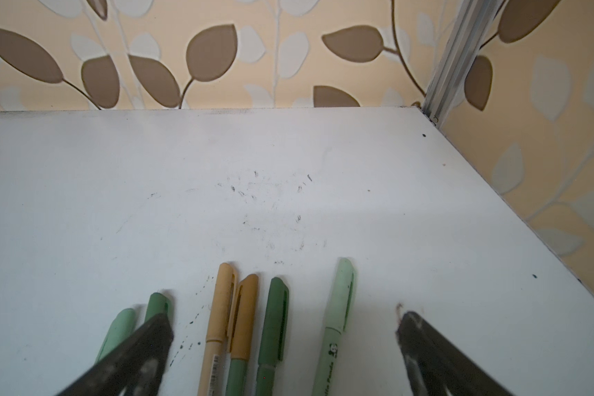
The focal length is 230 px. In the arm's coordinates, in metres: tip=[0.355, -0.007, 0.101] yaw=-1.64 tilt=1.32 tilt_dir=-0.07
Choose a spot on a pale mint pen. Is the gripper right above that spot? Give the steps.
Pale mint pen: pixel (337, 309)
Going straight down, the gripper lands at: (281, 383)
Error right in the picture ≈ 0.043 m
Error up in the picture ≈ 0.041 m
Picture right, in the arm's axes = (cos(yaw), sin(yaw)) = (cos(-1.64), sin(-1.64)) = (-0.069, -0.998)
Picture up, in the arm's axes = (-sin(yaw), cos(yaw)) = (0.998, -0.069)
Move = error right × picture right + error up × picture up = 0.043 × (-0.069, -0.998) + 0.041 × (0.998, -0.069) = (0.038, -0.046) m
Goal = tip + move = (0.355, -0.007) + (0.038, -0.046) = (0.393, -0.053) m
Distance to move = √(0.038² + (-0.046)²) = 0.060 m
Lined up (within 0.02 m)? 0.060 ≥ 0.02, so no
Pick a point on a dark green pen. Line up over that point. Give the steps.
Dark green pen: pixel (270, 354)
Going straight down, the gripper lands at: (281, 383)
Error right in the picture ≈ -0.007 m
Error up in the picture ≈ 0.014 m
Picture right, in the arm's axes = (cos(yaw), sin(yaw)) = (cos(-1.64), sin(-1.64)) = (-0.069, -0.998)
Picture up, in the arm's axes = (-sin(yaw), cos(yaw)) = (0.998, -0.069)
Move = error right × picture right + error up × picture up = -0.007 × (-0.069, -0.998) + 0.014 × (0.998, -0.069) = (0.014, 0.006) m
Goal = tip + move = (0.355, -0.007) + (0.014, 0.006) = (0.369, -0.001) m
Distance to move = √(0.014² + 0.006²) = 0.015 m
Lined up before the move (within 0.02 m)? 0.015 < 0.02, so yes
